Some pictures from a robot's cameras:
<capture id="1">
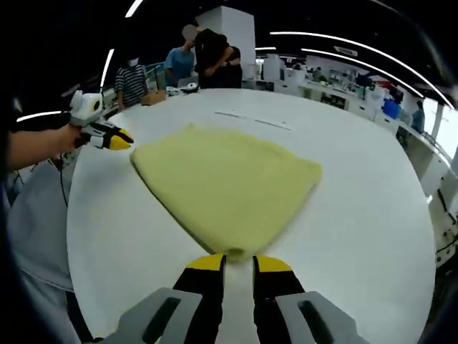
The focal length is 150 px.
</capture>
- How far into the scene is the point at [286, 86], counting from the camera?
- 1.828 metres.
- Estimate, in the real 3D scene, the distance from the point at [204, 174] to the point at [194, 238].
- 0.109 metres.
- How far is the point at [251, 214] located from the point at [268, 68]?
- 2.526 metres.
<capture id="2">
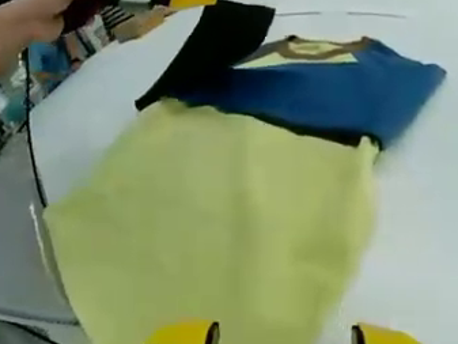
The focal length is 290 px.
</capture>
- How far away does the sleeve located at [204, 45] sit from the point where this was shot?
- 0.309 metres.
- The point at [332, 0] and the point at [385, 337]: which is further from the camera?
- The point at [332, 0].
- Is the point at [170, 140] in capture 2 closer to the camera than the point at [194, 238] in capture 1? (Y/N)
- N.
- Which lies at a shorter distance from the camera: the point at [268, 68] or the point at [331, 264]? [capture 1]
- The point at [331, 264].
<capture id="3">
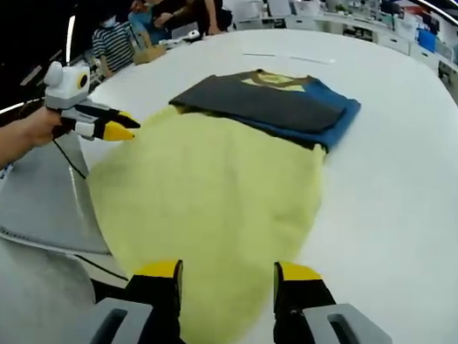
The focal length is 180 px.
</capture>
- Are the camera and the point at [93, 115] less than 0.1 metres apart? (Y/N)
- N.
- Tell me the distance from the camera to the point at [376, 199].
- 0.143 metres.
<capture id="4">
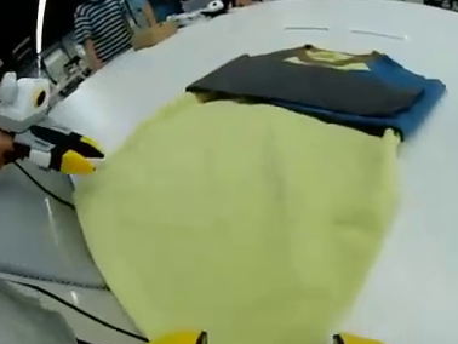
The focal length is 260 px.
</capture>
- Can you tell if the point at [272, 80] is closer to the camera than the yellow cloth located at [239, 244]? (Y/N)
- N.
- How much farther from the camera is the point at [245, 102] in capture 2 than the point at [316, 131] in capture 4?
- 0.078 metres.
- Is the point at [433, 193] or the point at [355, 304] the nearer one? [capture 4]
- The point at [355, 304].
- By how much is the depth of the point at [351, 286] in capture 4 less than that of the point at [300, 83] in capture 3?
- 0.184 metres.
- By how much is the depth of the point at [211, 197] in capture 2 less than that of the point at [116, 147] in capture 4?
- 0.149 metres.
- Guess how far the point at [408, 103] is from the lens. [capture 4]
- 0.200 metres.
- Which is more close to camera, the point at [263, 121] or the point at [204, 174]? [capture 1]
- The point at [204, 174].
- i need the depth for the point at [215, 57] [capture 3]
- 0.577 metres.
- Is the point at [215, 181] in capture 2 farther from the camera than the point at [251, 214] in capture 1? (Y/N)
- Y.
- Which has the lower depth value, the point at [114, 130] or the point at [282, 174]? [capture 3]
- The point at [282, 174].
